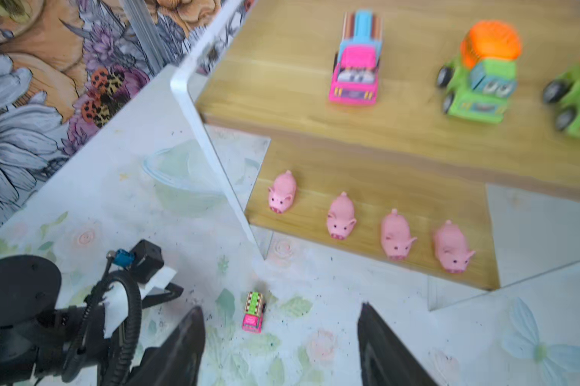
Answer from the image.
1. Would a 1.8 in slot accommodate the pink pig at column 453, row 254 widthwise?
Yep.
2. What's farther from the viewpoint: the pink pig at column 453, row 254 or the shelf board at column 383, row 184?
It's the shelf board.
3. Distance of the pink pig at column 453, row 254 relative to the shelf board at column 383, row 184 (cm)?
About 10.5 cm apart.
